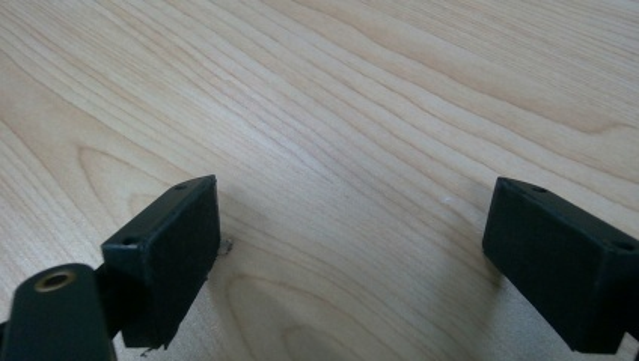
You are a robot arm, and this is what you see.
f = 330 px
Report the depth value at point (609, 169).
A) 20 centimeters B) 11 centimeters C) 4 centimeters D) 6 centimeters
B
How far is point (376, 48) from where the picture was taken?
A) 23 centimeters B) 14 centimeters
B
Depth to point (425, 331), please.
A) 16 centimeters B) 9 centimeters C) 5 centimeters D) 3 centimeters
B
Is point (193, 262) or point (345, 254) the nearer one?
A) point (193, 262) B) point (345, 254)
A
